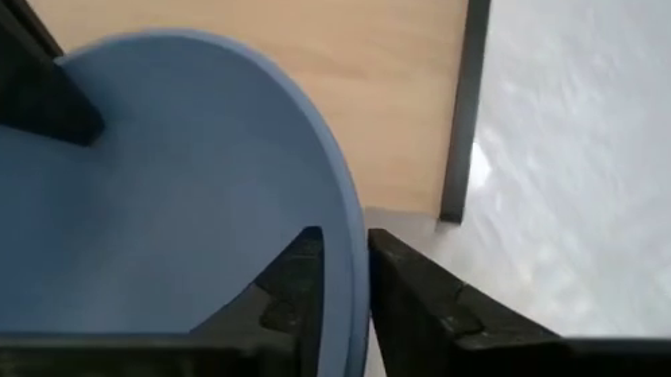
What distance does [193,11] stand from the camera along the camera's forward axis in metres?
0.292

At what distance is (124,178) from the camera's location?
0.503ft

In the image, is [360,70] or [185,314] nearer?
[185,314]

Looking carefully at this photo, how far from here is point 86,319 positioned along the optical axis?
0.487 ft

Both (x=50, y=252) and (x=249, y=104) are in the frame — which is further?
(x=50, y=252)

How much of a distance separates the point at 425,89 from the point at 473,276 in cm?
19.2

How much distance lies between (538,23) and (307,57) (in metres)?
0.240

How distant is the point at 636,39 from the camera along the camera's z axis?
0.375m

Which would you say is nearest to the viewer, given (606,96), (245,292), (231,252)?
(245,292)

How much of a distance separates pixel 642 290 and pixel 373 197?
9.79 inches

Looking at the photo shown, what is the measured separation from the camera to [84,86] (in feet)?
0.451

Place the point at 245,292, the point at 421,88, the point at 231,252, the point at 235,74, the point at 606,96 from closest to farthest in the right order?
1. the point at 245,292
2. the point at 235,74
3. the point at 231,252
4. the point at 421,88
5. the point at 606,96

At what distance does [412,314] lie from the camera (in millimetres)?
72

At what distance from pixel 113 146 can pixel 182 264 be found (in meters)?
0.049

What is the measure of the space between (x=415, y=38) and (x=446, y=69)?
1.07 inches

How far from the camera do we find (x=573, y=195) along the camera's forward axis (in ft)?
1.217

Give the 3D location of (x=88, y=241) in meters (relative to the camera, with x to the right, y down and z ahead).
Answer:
(-0.090, 0.020, 0.153)

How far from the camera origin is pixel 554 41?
0.388 m

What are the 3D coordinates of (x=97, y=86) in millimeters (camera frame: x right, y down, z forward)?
(-80, -34, 138)

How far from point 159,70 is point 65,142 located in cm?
4.5

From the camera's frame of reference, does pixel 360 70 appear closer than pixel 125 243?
No

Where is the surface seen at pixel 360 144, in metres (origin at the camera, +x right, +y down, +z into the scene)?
(0.014, -0.026, 0.260)

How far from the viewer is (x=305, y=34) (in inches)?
10.82
